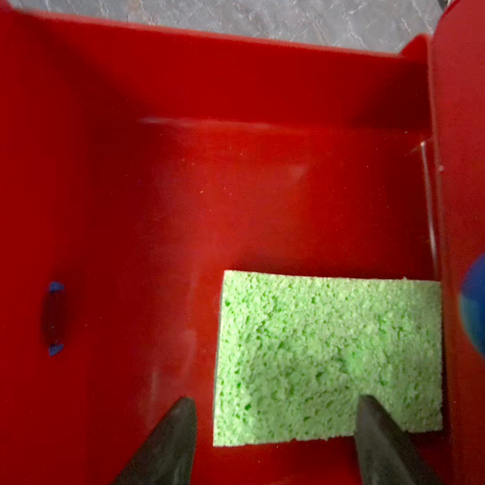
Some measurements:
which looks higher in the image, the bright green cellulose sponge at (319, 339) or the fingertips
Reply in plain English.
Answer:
The bright green cellulose sponge at (319, 339) is higher in the image.
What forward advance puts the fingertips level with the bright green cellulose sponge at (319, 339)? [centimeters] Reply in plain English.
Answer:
Looks like 4.1 centimetres.
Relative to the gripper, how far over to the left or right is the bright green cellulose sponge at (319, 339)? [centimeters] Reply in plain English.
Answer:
Roughly 1.8 centimetres right.
